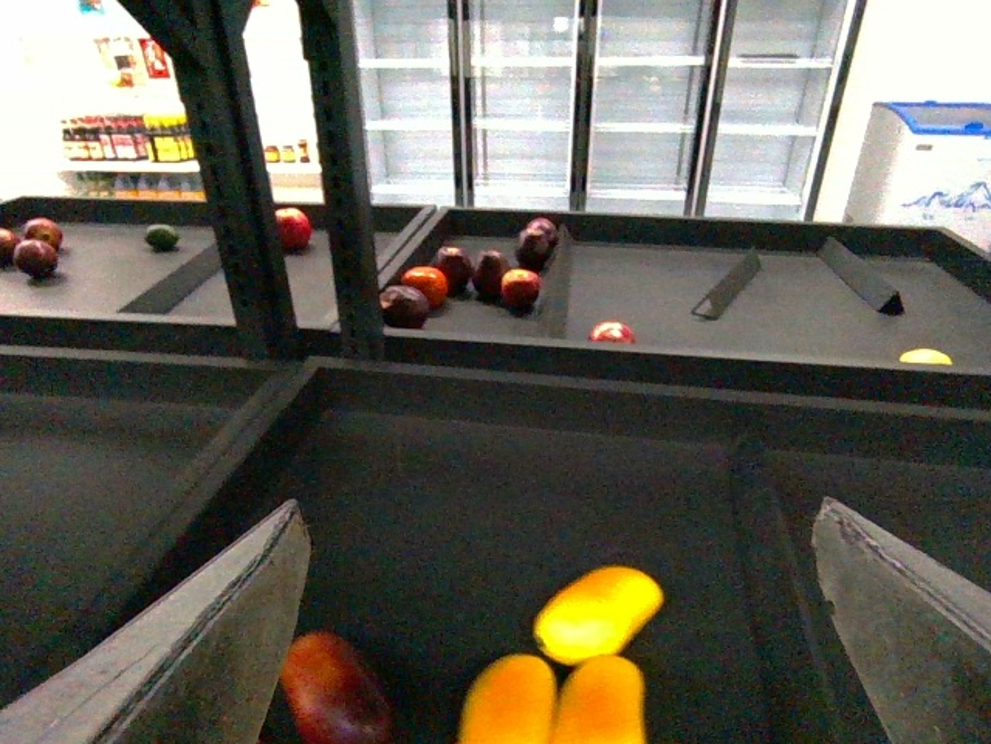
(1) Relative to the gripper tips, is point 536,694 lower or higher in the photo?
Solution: lower
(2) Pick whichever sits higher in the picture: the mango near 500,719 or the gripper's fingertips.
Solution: the gripper's fingertips
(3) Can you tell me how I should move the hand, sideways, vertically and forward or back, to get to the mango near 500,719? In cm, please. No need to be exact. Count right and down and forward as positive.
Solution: -1, +35, +17
